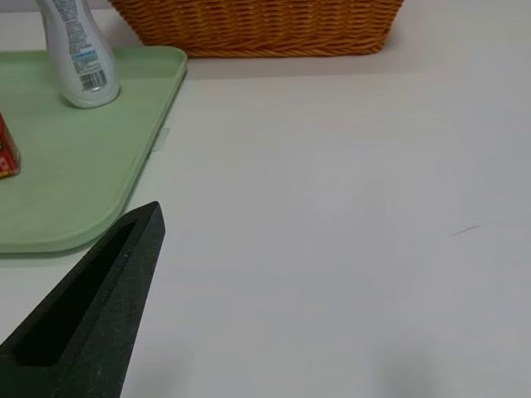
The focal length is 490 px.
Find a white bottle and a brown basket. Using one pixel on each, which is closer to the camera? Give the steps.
White bottle: pixel (79, 51), depth ≈ 36.2 cm
Brown basket: pixel (216, 10), depth ≈ 41.6 cm
Depths: 36.2 < 41.6
Answer: white bottle
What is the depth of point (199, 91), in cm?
41.2
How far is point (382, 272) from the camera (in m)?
0.252
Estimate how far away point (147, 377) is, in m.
0.211
